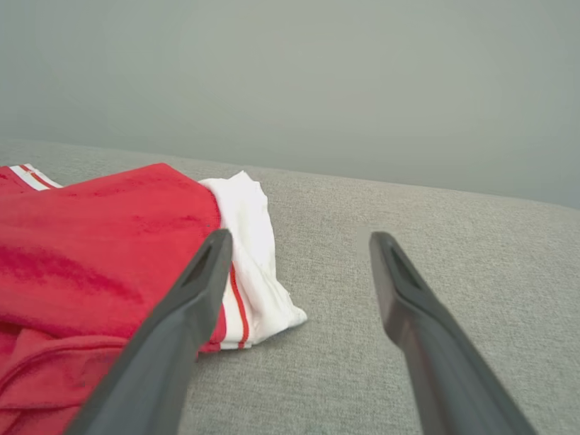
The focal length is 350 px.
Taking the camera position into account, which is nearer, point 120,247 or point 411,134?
point 120,247

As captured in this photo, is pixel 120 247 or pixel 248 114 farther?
pixel 248 114

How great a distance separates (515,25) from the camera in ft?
1.354

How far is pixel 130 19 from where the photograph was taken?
493mm

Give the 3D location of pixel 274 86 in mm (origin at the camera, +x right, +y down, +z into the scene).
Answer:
(-23, -194, 510)

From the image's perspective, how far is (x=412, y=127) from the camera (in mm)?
507

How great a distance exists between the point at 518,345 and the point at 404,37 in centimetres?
39.0

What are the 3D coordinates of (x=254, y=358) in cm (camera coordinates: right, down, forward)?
(-1.9, 7.4, 18.5)

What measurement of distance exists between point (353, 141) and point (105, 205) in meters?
0.401

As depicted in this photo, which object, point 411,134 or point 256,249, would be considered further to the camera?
point 411,134

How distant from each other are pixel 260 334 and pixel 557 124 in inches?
20.22

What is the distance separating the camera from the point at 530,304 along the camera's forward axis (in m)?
0.234

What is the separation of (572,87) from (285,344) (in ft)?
1.657

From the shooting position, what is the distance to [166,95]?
55.2cm

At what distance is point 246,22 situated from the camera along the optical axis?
0.466m

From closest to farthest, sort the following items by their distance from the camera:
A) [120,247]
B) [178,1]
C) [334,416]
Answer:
[334,416] < [120,247] < [178,1]

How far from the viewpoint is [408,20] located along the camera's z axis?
0.430 meters

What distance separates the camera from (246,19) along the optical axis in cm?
46.4

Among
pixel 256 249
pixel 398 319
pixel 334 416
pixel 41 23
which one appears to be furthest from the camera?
pixel 41 23

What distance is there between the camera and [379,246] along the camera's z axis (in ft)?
0.320

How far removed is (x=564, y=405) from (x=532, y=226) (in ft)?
0.623

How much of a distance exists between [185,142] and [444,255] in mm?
470

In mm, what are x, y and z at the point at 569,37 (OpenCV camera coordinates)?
(341, -220, 409)
